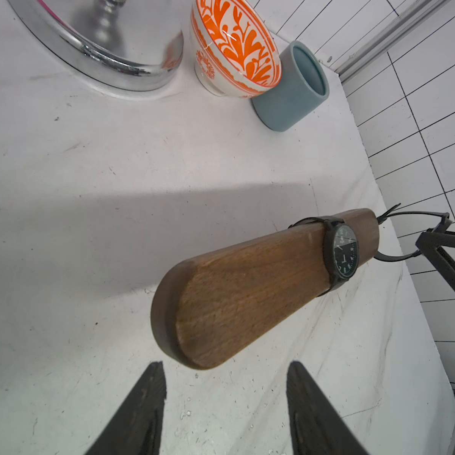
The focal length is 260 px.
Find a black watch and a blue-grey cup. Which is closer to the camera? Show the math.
Black watch: at (341, 247), depth ~ 19.7 cm
Blue-grey cup: at (282, 106), depth ~ 31.7 cm
Depths: 19.7 < 31.7
Answer: black watch
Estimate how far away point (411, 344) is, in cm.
44.0
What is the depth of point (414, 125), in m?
0.562
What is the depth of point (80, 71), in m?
0.203
